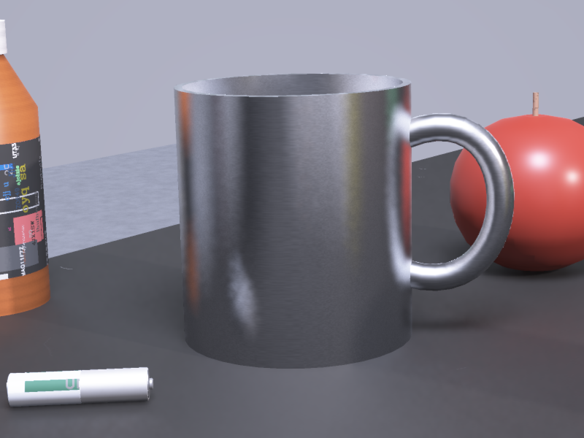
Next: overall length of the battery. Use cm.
4.5
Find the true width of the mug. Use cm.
11.9
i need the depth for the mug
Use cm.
40.1
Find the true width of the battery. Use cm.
1.0
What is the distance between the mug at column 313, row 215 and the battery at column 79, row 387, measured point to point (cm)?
9.4
